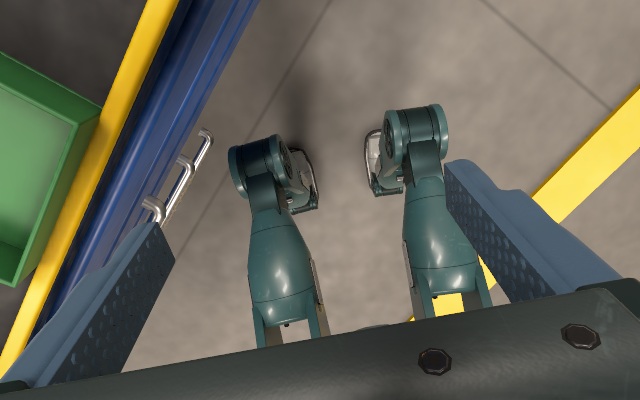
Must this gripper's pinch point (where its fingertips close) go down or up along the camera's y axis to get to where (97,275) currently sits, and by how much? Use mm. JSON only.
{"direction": "down", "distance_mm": 18}

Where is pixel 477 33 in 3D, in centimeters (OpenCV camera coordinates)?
(41.6, -44.0, 102.7)

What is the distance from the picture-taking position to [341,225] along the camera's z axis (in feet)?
4.203

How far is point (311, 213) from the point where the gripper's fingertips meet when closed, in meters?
1.105

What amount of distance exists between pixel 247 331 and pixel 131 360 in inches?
19.14

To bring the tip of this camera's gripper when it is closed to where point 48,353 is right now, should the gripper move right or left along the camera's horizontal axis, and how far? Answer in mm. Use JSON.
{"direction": "left", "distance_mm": 59}

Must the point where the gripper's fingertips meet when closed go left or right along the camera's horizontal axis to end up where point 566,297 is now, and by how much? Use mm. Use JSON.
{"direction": "right", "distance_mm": 46}

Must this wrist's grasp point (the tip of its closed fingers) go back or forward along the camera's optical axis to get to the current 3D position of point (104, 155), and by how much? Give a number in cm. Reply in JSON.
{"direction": "forward", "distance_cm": 19.6}

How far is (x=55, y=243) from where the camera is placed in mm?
386

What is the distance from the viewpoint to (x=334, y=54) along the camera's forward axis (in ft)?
3.406

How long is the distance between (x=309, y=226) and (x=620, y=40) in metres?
1.018

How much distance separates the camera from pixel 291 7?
3.226 ft

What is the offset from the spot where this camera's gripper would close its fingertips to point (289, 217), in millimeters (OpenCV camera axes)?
(-47, 25, 526)

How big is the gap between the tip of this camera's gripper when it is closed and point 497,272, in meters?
0.073

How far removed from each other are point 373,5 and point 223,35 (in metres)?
0.569

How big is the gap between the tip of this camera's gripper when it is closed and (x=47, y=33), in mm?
303

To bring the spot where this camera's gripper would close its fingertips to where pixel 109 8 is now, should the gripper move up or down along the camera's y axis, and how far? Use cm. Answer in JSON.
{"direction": "up", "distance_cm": 15.7}

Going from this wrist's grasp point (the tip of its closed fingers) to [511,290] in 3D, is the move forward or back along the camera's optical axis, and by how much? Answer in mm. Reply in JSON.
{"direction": "back", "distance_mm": 51}

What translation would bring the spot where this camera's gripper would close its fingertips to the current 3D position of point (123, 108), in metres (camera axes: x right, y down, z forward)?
(-0.160, -0.083, 0.177)

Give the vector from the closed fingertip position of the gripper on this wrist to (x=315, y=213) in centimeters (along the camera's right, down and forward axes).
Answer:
(-0.8, 3.8, 110.5)
